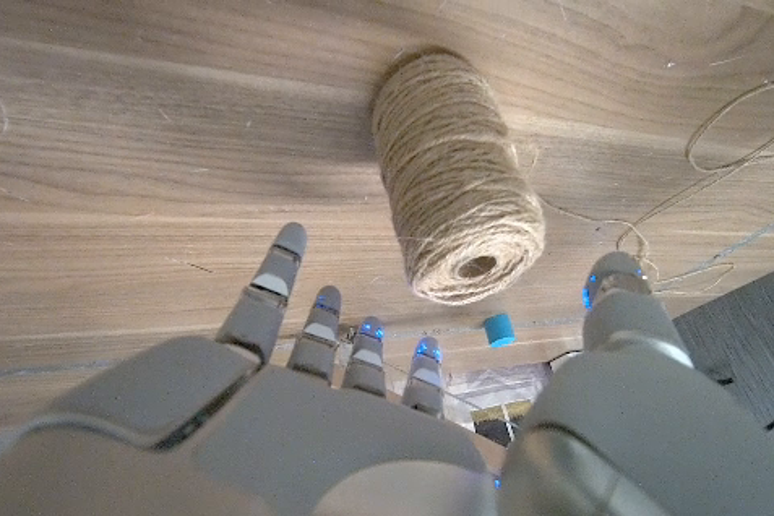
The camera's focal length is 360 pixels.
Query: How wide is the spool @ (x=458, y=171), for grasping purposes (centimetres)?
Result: 6.3 centimetres.
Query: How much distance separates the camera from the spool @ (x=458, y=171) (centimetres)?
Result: 15.8 centimetres.
